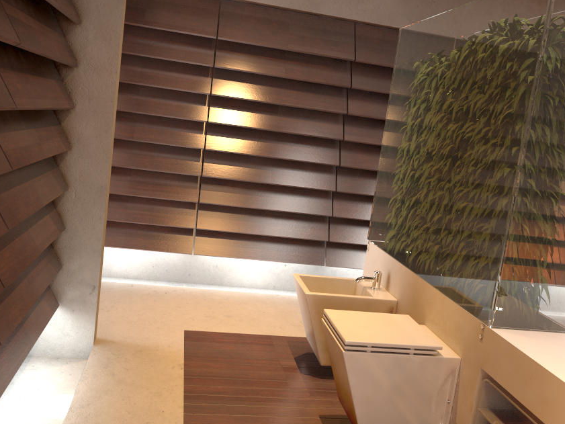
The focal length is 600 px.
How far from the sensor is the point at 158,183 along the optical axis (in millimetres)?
4219

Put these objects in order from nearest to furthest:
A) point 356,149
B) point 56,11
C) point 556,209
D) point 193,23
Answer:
point 556,209, point 56,11, point 193,23, point 356,149

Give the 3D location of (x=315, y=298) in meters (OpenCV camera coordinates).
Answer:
(0.16, 0.41, 2.83)

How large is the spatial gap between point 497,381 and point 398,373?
0.37 metres

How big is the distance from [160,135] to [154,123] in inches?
3.8

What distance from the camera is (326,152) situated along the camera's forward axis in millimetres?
4361

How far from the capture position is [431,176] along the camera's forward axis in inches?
104

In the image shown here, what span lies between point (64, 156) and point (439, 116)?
5.69ft

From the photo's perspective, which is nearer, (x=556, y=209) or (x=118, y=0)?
(x=556, y=209)

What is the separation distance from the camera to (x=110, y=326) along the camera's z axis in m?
3.26

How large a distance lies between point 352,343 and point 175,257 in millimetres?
2543

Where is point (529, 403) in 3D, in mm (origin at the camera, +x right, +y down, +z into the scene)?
(751, 582, 1783)

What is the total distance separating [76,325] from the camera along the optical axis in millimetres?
2958

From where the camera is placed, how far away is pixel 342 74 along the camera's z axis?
4283 mm

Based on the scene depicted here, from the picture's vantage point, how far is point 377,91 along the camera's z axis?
4.31m

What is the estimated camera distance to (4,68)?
1882mm

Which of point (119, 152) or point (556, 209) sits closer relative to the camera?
point (556, 209)

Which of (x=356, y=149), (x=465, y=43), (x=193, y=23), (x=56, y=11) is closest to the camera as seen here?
(x=465, y=43)

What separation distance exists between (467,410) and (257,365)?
1157 millimetres

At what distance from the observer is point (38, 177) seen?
96.0 inches

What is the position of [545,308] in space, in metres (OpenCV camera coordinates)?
(0.93, 0.34, 2.07)

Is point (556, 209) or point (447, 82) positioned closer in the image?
point (556, 209)

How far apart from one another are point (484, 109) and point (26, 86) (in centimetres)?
165
